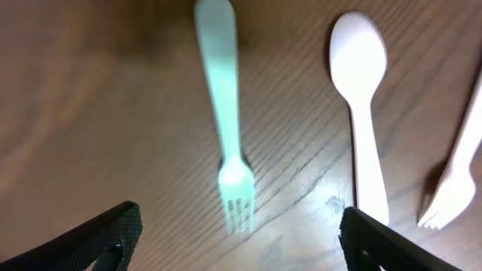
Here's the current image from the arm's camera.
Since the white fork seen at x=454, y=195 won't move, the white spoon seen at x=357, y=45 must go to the right in the image to meet it.
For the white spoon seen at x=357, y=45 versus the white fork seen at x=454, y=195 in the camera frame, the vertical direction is up.
